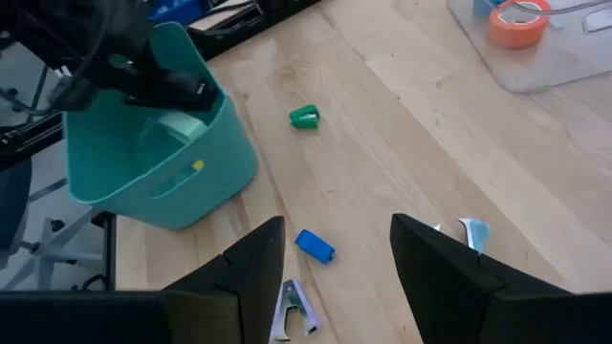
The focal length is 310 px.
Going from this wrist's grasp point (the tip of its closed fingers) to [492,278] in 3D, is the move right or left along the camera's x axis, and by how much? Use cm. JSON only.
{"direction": "right", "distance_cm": 2.7}

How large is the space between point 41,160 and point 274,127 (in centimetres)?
254.7

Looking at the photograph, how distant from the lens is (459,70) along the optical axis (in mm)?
395

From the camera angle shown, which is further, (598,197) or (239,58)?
(239,58)

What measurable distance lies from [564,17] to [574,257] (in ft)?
1.042

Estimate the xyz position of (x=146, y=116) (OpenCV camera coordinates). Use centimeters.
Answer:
(-25.6, -9.2, 49.1)

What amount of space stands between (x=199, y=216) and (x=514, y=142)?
0.363 m

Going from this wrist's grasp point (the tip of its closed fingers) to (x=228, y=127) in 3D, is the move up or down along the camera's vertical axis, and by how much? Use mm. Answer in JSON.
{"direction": "up", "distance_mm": 65}

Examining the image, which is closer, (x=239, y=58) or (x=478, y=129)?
(x=478, y=129)

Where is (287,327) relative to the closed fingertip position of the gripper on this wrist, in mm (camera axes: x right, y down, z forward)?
(-29, 126, 182)

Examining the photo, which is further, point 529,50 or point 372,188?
point 529,50

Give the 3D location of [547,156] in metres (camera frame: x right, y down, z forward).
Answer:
(0.239, -0.018, 0.305)

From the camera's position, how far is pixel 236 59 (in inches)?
22.04

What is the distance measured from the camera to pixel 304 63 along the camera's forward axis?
496mm

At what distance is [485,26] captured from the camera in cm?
42.2

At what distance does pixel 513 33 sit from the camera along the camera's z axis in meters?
0.373

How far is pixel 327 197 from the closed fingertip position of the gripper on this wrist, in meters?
0.245

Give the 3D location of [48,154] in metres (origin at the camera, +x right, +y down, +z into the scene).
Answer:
(-1.859, -0.141, 2.200)

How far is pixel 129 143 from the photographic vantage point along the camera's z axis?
1.532ft

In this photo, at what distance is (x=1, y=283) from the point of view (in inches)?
57.76

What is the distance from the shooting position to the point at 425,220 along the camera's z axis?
1.009ft

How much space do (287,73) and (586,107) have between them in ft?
1.245

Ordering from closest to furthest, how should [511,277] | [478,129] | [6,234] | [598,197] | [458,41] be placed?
[511,277]
[598,197]
[478,129]
[458,41]
[6,234]

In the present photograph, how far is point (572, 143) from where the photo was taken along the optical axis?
0.304m

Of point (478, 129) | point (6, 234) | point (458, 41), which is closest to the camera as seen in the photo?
point (478, 129)

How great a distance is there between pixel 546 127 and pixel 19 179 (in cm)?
158.4

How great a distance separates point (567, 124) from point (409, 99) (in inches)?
6.45
